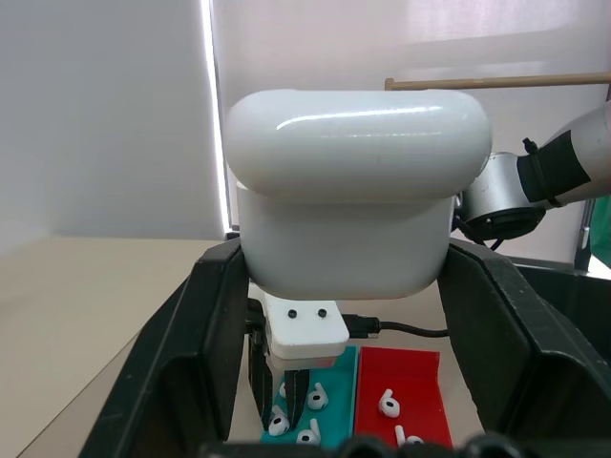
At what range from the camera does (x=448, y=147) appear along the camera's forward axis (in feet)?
0.224

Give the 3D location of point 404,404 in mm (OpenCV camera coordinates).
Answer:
(84, 148, 317)

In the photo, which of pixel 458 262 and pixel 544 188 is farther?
pixel 544 188

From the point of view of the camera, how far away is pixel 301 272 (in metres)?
0.088

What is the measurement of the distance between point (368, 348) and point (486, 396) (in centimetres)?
29.0

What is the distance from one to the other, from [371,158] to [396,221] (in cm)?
2.0

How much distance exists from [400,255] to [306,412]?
271 mm

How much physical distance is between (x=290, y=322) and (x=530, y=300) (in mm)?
172

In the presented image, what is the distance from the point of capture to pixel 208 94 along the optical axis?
3.235 feet

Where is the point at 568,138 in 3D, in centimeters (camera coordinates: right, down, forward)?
(21.1, -7.5, 29.6)

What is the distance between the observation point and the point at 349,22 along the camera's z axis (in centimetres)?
89.9

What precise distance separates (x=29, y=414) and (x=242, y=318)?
0.348 metres

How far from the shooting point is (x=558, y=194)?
307 millimetres

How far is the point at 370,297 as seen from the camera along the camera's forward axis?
91mm

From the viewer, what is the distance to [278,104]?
7.0 centimetres

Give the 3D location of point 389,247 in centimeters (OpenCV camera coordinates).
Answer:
(1.9, 0.4, 8.6)

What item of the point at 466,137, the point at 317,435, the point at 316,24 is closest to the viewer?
the point at 466,137

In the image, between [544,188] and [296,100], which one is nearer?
[296,100]

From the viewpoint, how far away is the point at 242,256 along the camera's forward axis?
0.308 ft

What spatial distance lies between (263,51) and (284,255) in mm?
986

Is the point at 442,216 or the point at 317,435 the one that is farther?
the point at 317,435

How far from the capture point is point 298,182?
0.072 m

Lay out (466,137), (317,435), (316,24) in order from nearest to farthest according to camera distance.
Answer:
(466,137), (317,435), (316,24)
